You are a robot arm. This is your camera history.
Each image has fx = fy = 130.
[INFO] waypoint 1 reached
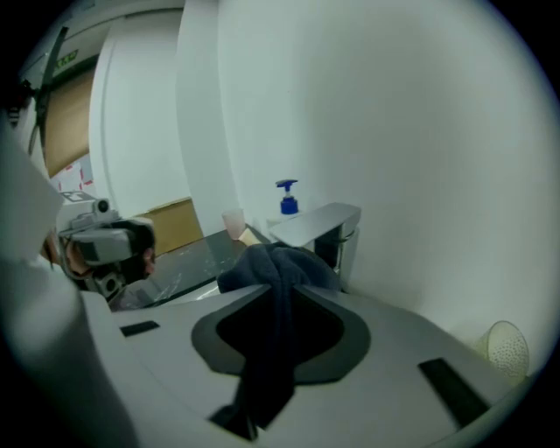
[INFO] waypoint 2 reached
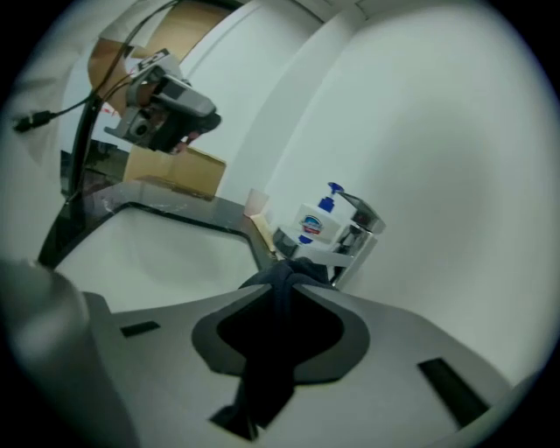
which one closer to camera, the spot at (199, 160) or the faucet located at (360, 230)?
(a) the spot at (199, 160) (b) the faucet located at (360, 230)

b

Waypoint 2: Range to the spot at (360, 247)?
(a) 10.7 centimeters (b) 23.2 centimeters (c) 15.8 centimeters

c

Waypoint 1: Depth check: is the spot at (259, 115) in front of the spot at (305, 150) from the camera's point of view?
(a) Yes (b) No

b

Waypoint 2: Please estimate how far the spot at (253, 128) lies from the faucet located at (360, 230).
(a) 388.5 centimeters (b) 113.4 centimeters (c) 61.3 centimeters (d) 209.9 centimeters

c

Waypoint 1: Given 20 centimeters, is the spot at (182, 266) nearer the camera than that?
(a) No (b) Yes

a

